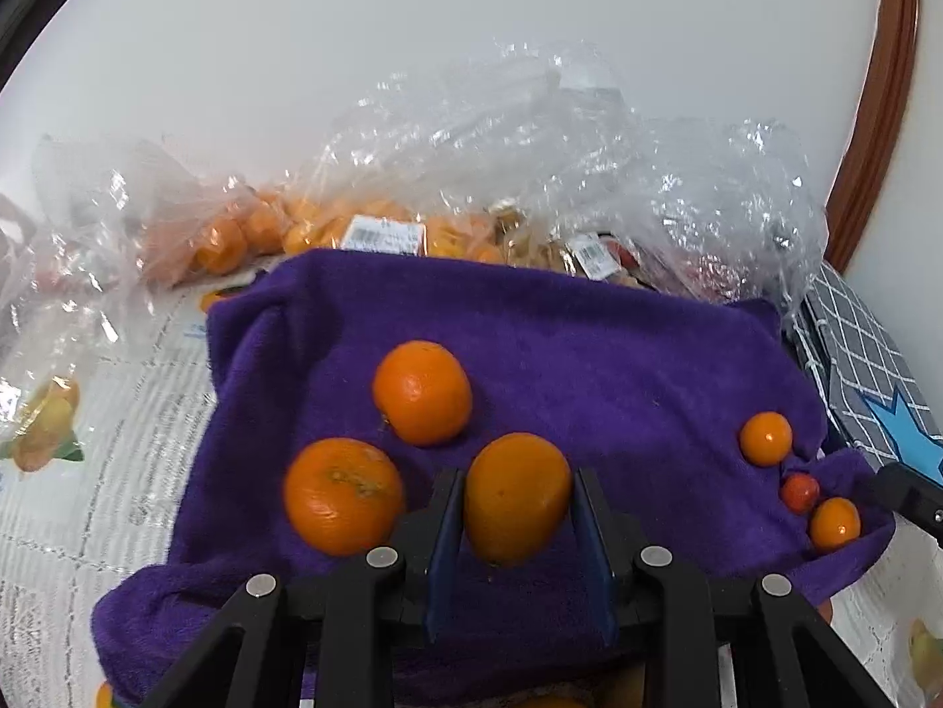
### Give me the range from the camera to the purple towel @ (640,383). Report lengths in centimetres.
23.5 centimetres

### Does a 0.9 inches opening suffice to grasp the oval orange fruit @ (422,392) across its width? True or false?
False

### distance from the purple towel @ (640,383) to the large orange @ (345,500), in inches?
7.0 inches

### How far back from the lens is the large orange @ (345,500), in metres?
0.112 metres

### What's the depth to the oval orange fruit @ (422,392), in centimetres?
14.7 centimetres

